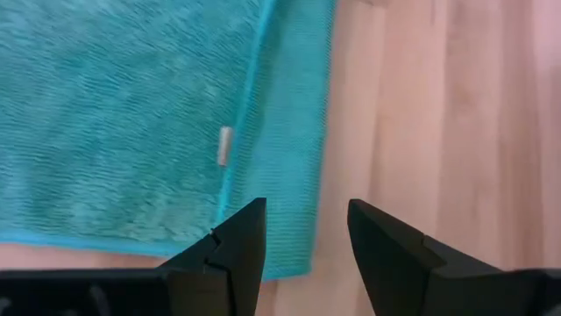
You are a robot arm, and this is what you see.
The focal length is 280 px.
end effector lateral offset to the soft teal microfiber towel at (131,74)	Left by 9 cm
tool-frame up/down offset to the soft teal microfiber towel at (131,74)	Up by 5 cm
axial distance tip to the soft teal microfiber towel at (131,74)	6 cm
